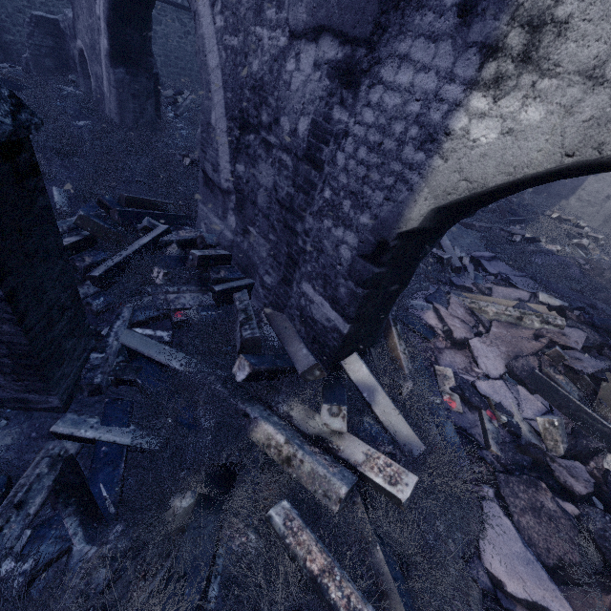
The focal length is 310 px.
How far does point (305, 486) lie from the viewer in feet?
7.44

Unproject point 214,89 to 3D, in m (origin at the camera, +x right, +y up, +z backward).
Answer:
(-1.04, 2.48, -3.50)

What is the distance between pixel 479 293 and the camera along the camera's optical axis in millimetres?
5961

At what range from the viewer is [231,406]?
2.69 metres

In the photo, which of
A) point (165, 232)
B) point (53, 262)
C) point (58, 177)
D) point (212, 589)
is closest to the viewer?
point (212, 589)

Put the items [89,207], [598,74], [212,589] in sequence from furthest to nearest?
[89,207]
[212,589]
[598,74]

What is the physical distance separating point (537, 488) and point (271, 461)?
8.69 feet

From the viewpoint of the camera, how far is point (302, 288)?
10.6 ft

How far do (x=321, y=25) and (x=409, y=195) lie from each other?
1479mm

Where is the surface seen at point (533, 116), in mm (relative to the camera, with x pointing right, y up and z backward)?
(1105, 915, -1482)

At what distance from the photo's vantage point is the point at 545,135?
1461mm

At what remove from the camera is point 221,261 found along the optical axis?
4.14 meters

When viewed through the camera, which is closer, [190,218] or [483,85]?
[483,85]

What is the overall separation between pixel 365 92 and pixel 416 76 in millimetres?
394

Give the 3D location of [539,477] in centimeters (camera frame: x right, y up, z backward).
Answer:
(246, -181, -321)

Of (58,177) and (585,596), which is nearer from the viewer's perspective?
(585,596)

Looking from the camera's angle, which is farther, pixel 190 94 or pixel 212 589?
pixel 190 94

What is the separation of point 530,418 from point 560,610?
1.99 meters

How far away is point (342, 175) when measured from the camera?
2.44 metres

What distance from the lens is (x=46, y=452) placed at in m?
2.21

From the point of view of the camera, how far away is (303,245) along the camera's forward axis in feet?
9.98

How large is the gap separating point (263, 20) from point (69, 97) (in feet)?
30.3

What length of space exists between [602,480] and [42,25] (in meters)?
15.0
